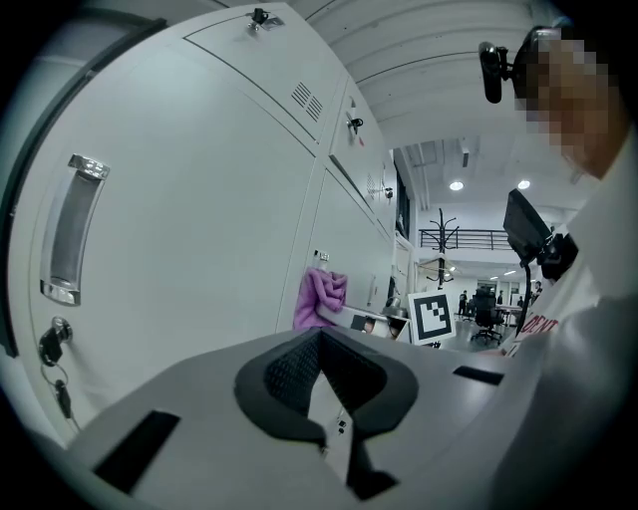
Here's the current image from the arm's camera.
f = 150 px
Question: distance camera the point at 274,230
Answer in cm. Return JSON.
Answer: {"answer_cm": 17.6}

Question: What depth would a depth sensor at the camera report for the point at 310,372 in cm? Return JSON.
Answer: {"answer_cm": 8.7}

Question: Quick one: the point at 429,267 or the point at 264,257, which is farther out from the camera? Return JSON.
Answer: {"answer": "point at 429,267"}

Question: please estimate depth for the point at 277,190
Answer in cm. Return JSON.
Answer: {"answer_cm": 17.5}

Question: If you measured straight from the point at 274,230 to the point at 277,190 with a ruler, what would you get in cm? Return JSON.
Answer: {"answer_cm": 5.0}

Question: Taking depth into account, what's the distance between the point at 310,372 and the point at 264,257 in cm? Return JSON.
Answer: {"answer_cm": 12.5}

